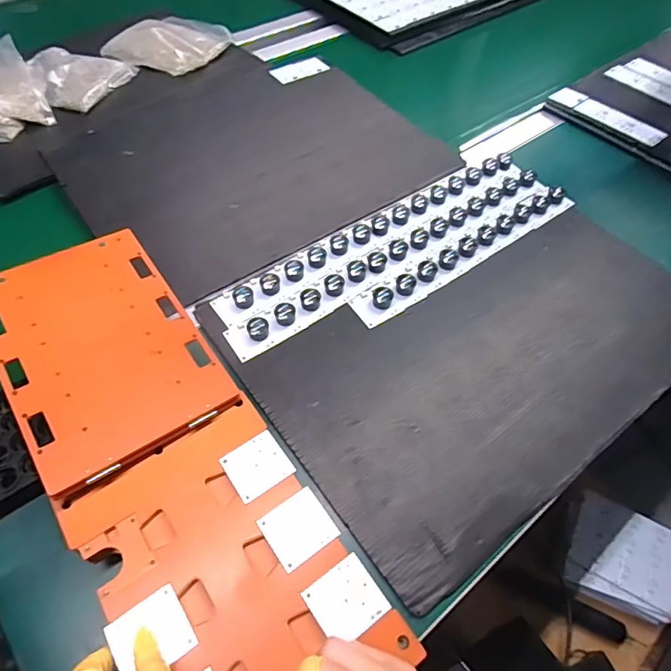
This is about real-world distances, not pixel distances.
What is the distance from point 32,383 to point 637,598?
37.76 inches

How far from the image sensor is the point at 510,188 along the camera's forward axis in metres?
0.633

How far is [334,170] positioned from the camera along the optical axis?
0.668m

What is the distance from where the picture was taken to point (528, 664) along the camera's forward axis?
0.686 metres

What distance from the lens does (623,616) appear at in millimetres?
824

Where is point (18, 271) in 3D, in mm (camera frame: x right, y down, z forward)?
(-303, -61, 450)

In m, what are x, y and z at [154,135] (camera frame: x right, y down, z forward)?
(-0.262, -0.289, 0.687)

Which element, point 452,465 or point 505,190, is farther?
point 505,190

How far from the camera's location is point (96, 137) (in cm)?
66.8

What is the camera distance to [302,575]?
345 mm

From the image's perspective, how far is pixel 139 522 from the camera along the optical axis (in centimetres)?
36.1

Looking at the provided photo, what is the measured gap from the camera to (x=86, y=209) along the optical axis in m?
0.588

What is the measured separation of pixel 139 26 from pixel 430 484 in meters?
0.895

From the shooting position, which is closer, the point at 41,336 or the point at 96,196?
the point at 41,336

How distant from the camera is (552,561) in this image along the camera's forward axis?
2.789ft

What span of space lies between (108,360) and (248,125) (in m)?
0.465

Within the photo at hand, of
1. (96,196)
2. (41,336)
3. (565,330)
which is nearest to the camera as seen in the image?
(41,336)

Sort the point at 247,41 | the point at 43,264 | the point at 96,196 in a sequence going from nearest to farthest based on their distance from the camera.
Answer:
the point at 43,264 < the point at 96,196 < the point at 247,41

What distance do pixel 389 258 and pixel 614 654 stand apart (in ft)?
2.504

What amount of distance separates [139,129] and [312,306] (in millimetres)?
417

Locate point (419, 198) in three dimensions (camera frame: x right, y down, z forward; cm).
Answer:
(10.7, -17.5, 61.6)

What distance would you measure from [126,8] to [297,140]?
0.841m

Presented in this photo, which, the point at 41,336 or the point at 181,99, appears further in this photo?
the point at 181,99
